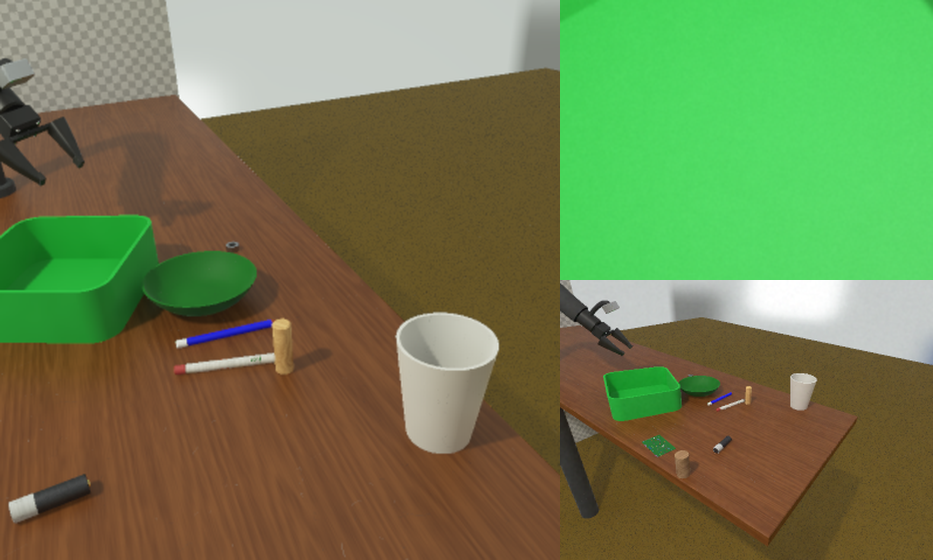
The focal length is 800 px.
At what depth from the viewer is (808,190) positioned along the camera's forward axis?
0.285m

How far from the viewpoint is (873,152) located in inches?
11.46

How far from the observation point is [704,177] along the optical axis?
284 millimetres

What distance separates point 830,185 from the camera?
0.939 feet
